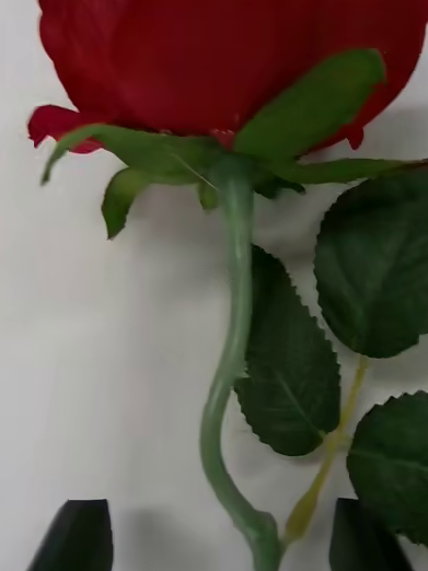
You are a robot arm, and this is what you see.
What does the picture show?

A red rose with a curved green stem and dark green leaves lies on a pale surface.

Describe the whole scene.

A red rose, only partly in view at the top, lies on a plain whitish surface. Its green stem curves down to the bottom, where a yellowish side stem with dark green leaves branches off to the right. Two dark gripper tips show at the bottom, one on either side of the stem.

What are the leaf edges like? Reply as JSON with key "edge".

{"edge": "serrated"}

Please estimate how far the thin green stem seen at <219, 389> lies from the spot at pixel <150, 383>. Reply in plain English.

About 2.2 centimeters.

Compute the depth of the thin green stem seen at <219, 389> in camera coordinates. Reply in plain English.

Approximately 11.2 centimeters.

